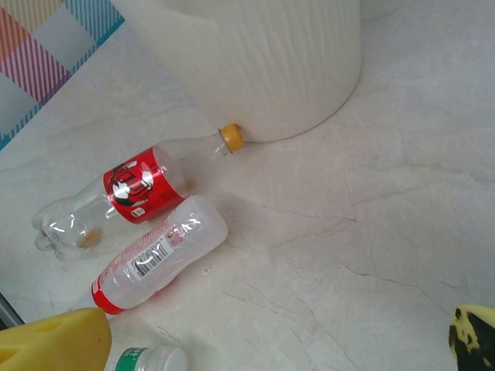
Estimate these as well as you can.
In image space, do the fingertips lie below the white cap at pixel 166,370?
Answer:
No
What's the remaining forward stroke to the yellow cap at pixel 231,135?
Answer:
~29.8 cm
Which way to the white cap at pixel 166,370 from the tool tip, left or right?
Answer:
Left
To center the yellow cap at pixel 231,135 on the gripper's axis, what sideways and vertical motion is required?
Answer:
Left by 4.9 cm / down by 3.4 cm
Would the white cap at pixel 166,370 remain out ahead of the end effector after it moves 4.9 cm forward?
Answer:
Yes
